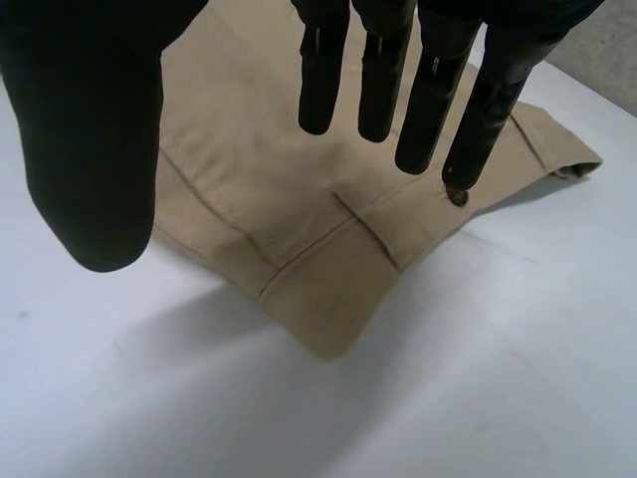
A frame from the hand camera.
**Question:** At what distance from the camera does the cloth at [288, 168] appear?
**Answer:** approx. 22.8 centimetres

**Question:** In terms of distance to the camera, which is greater: point [67, 449] or point [355, 206]?
**Answer:** point [355, 206]

**Question:** depth check: point [285, 354] beyond point [80, 410]? Yes or no?
**Answer:** yes

**Question:** Distance of point [561, 258] from the lens?
**Answer:** approx. 26.0 centimetres

**Question:** Compute the depth of point [510, 153] in camera coordinates.
**Answer:** approx. 29.1 centimetres

